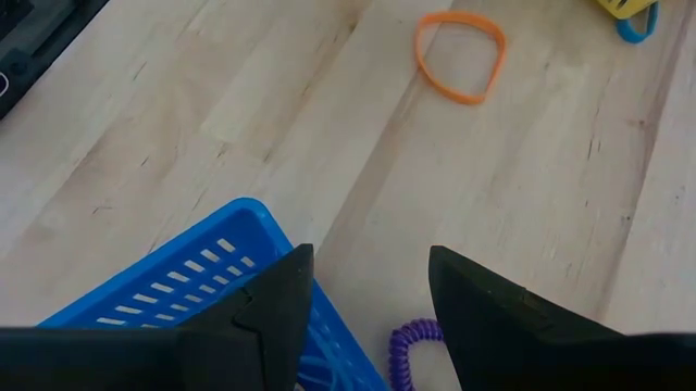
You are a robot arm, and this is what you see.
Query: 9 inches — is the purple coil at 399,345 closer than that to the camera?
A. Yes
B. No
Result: A. Yes
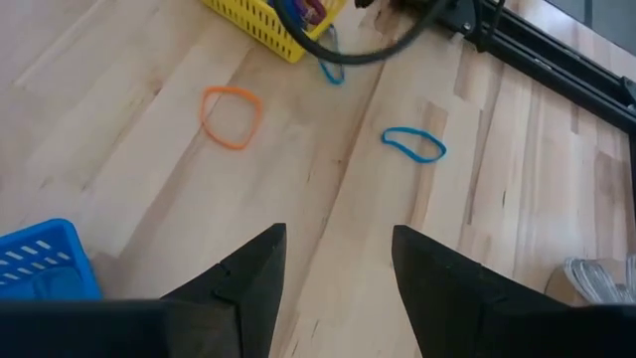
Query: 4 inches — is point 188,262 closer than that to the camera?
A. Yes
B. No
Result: B. No
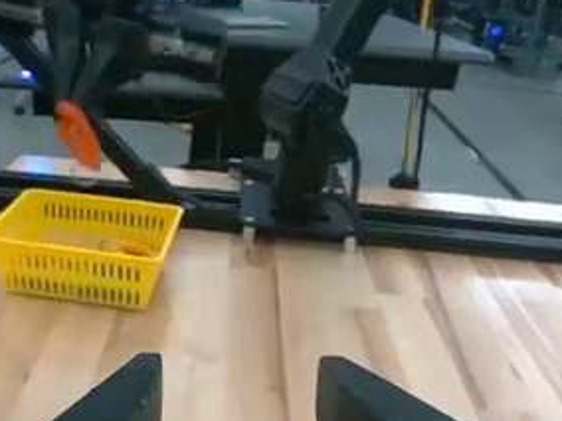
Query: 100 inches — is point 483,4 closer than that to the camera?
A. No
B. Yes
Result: A. No
